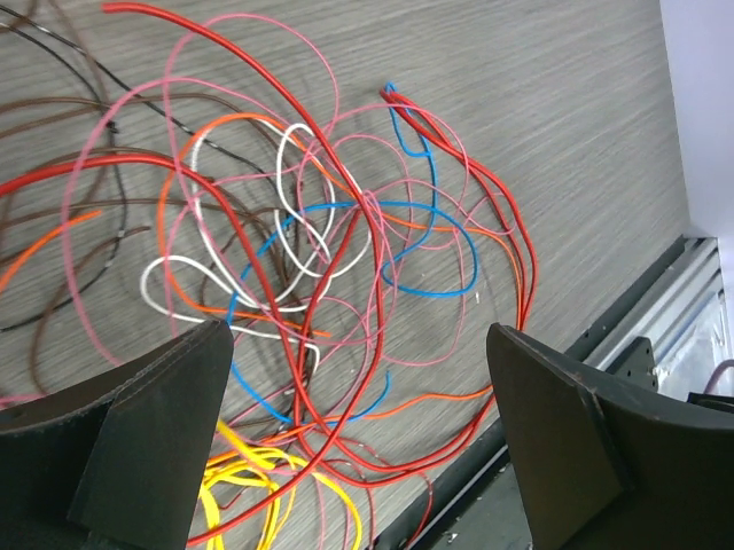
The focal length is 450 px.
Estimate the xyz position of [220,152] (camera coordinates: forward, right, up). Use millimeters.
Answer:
(211, -69, 59)

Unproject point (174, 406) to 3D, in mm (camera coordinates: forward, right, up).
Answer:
(104, -45, -30)

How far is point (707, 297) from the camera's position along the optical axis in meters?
0.547

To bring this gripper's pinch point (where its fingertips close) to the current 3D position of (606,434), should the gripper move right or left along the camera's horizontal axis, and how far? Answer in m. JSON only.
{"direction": "right", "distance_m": 0.044}

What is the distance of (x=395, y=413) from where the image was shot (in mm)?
282

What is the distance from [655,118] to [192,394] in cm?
51.4

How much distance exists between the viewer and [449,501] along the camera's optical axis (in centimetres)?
33.2

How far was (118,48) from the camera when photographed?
186mm

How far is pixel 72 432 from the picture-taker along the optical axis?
68 millimetres

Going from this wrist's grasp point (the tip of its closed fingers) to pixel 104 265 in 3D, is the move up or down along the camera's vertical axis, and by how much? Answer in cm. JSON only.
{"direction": "up", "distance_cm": 2.3}

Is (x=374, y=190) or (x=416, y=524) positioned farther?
(x=416, y=524)

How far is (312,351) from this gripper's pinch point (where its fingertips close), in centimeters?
9.5

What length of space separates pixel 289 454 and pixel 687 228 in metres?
0.562

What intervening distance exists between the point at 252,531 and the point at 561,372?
0.203m

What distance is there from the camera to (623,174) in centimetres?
42.2

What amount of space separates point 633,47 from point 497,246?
26.8cm

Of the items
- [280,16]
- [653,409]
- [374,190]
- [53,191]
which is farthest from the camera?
[374,190]

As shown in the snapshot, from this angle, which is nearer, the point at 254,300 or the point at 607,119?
the point at 254,300

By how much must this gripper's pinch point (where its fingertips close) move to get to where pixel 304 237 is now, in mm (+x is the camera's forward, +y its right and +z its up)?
(88, -30, 39)

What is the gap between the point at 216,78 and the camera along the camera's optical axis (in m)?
0.209

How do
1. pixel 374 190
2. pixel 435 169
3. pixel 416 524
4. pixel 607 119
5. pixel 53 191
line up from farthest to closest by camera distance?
pixel 607 119 → pixel 416 524 → pixel 435 169 → pixel 374 190 → pixel 53 191

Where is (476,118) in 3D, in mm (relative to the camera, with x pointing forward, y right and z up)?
(307, 74, 109)

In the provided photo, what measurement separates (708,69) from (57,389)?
63.4 centimetres

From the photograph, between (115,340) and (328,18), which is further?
(328,18)

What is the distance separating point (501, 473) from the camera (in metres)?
0.347

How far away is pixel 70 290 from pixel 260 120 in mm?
113

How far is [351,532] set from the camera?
10.59 inches
